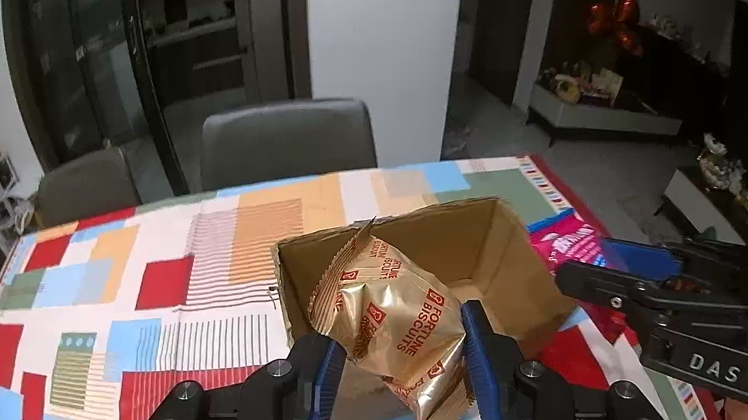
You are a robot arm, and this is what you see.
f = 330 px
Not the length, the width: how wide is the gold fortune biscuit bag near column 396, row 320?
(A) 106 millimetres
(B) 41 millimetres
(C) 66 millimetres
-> (B)
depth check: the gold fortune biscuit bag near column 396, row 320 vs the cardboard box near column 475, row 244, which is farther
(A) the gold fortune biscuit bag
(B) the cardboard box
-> (B)
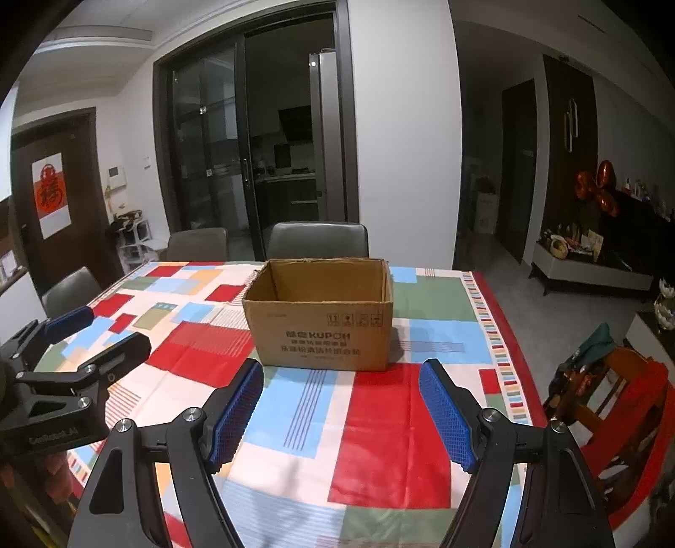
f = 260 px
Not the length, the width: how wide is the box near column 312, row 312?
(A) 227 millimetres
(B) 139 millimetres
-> (A)
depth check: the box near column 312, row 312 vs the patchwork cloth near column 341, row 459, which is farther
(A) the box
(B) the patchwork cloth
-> (A)
